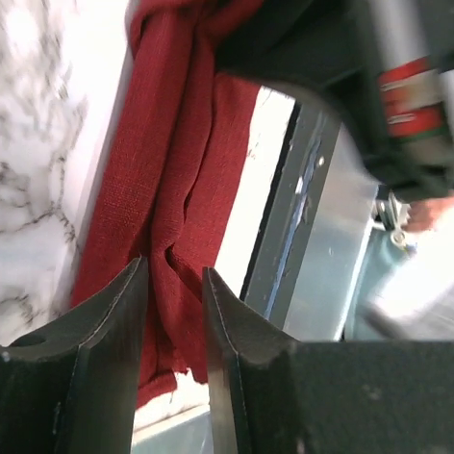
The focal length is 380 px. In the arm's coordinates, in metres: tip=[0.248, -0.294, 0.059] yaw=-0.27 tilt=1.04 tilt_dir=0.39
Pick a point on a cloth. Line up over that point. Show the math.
Cloth: pixel (165, 198)
Spot straight below the gripper: (119, 257)
Error right in the picture ≈ 0.028 m
Error up in the picture ≈ 0.021 m
Picture right, in the arm's axes = (cos(yaw), sin(yaw)) = (cos(-0.27), sin(-0.27)) = (0.964, -0.267)
Picture up, in the arm's axes = (-sin(yaw), cos(yaw)) = (0.267, 0.964)
Move = error right × picture right + error up × picture up = 0.028 × (0.964, -0.267) + 0.021 × (0.267, 0.964) = (0.033, 0.013) m
New position = tip + move = (0.248, -0.294) + (0.033, 0.013) = (0.281, -0.281) m
Length of the move = √(0.033² + 0.013²) = 0.035 m
Lined up before the move (within 0.02 m)? 0.035 ≥ 0.02, so no
